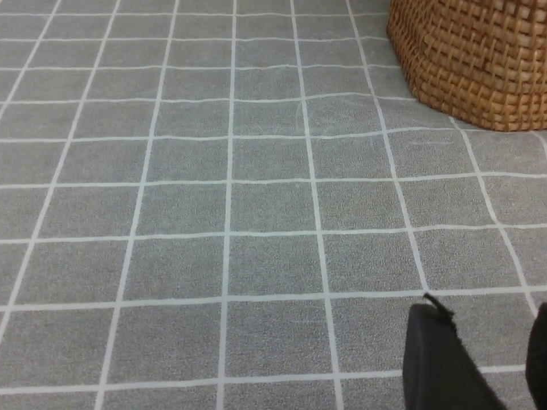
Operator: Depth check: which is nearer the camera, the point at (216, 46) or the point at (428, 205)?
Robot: the point at (428, 205)
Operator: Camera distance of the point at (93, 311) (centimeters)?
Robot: 23.2 centimeters
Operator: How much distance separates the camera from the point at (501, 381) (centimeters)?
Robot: 21.1 centimeters
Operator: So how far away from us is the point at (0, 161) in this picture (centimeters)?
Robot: 29.9 centimeters
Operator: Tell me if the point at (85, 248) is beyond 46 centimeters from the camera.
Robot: no
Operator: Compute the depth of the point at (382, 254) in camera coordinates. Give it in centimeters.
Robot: 25.6 centimeters
